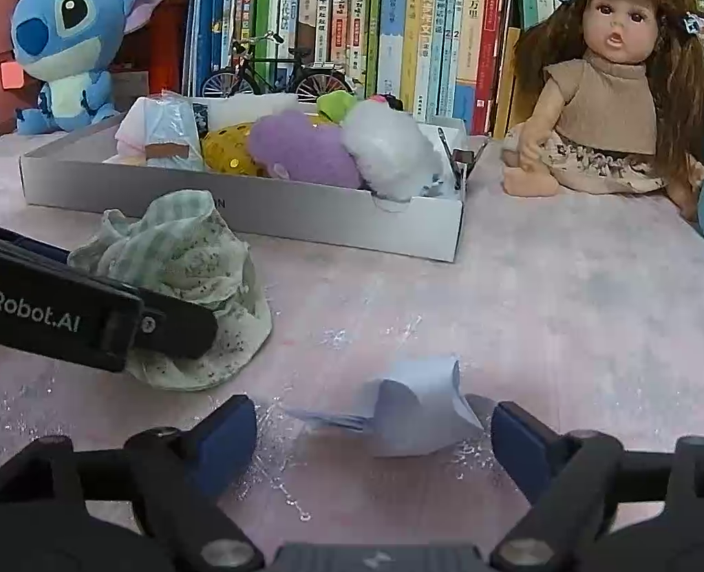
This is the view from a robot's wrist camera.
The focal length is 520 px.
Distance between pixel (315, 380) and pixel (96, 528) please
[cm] Approximately 13.2 centimeters.
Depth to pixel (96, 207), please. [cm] That's 30.1 centimeters.
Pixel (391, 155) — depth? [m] Around 0.308 meters.
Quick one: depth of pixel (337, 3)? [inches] Roughly 20.3 inches.
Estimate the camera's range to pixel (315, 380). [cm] I'd say 19.1 centimeters.
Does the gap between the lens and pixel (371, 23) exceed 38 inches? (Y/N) N.
